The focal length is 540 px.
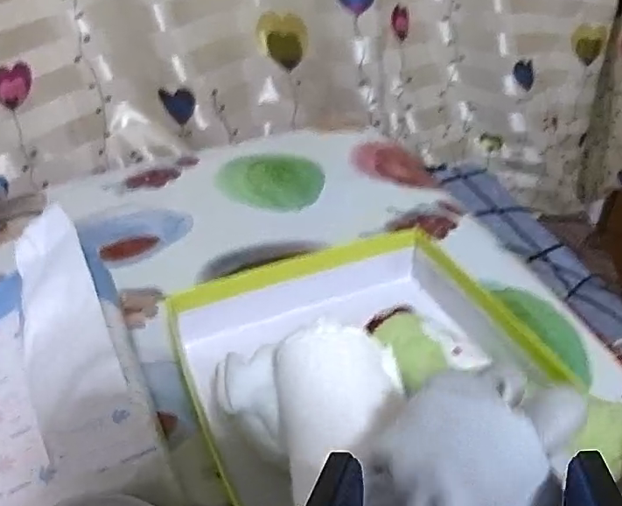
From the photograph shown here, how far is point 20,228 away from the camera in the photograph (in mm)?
405

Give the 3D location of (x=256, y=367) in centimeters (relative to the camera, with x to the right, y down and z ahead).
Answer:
(-2.2, 4.3, 20.5)

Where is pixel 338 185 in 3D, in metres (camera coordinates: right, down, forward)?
(0.020, -0.053, 0.426)

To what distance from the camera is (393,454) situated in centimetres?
11.4

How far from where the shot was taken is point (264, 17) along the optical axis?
583mm

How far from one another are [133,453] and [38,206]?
0.344 metres

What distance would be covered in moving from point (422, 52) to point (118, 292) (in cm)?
51.5

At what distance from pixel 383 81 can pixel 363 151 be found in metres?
0.218

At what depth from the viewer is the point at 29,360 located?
0.178 metres

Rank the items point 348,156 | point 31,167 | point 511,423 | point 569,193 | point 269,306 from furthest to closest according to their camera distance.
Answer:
point 569,193, point 31,167, point 348,156, point 269,306, point 511,423

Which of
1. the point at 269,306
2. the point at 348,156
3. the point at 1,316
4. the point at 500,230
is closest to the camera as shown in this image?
the point at 1,316

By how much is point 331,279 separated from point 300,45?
0.396 m

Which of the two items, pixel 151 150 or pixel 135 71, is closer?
pixel 135 71

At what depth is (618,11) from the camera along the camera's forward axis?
698 mm

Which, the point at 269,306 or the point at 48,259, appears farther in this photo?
the point at 269,306

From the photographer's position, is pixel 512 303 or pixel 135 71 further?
pixel 135 71

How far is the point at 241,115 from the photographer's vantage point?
2.051 feet

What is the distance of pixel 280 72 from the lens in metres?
0.626

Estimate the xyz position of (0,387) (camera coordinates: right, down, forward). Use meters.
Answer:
(-0.120, 0.043, 0.175)

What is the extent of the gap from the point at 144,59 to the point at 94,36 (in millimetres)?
67

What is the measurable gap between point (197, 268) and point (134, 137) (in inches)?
12.69

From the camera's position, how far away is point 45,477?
151 mm

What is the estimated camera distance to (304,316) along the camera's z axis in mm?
302
